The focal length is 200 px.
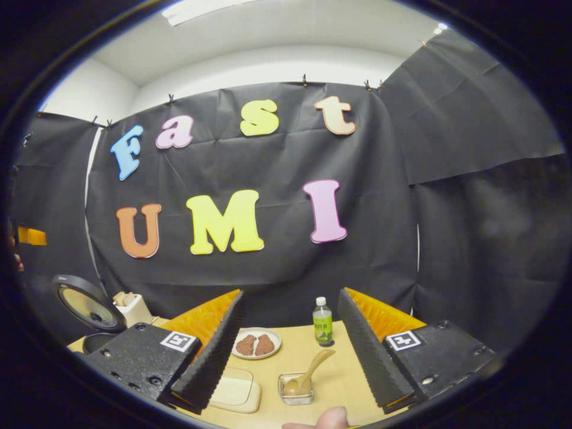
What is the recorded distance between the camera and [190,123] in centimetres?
84.1

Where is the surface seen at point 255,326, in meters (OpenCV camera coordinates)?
(-0.155, 0.628, 0.781)

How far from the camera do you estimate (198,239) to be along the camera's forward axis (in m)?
0.83

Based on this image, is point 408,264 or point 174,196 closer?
point 408,264

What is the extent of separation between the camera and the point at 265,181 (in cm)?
86.8

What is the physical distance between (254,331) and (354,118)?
1.28m

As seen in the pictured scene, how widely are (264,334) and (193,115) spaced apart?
1.26 meters

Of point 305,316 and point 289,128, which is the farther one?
point 289,128

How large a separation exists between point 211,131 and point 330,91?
75.8 centimetres

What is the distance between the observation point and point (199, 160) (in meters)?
0.84

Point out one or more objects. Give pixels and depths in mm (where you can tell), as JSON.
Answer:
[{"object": "plate", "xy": [256, 344], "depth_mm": 536}, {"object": "wooden table", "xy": [289, 357], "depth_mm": 456}, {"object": "holder", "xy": [131, 308]}, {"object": "green bottle", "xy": [322, 322], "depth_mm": 505}, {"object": "pale flat box", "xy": [234, 390]}, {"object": "wooden spoon", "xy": [316, 364]}]

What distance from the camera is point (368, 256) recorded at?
810mm

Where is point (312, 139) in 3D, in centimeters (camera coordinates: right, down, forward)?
(13.0, -42.6, 87.5)

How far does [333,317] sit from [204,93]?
1.57 m

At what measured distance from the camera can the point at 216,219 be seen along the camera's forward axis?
33.15 inches

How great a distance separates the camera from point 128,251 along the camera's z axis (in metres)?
0.75

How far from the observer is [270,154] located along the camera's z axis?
874 mm

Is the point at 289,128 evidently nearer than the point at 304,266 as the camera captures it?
No
